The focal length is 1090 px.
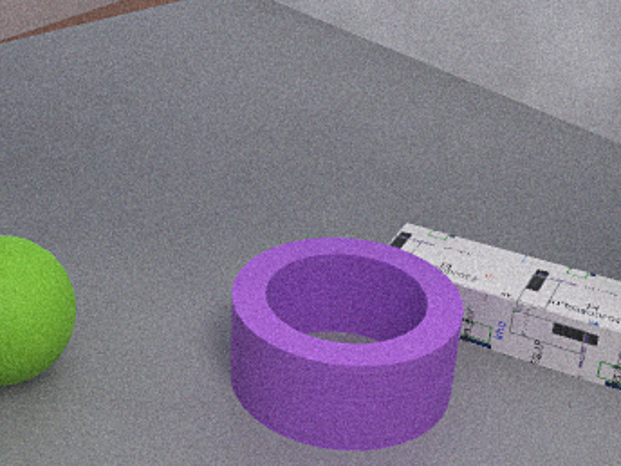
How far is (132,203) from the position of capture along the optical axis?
0.690m

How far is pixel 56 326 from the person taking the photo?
1.654ft

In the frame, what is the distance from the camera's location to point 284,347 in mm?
489

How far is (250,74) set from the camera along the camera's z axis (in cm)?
88.1

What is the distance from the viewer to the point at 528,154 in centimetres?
78.0
